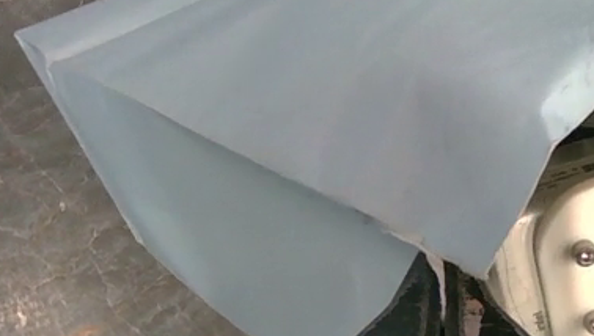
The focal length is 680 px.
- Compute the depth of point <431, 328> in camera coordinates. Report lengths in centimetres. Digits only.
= 9.6
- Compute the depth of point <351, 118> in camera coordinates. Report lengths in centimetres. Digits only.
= 13.6
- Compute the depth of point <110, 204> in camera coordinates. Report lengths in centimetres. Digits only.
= 37.8
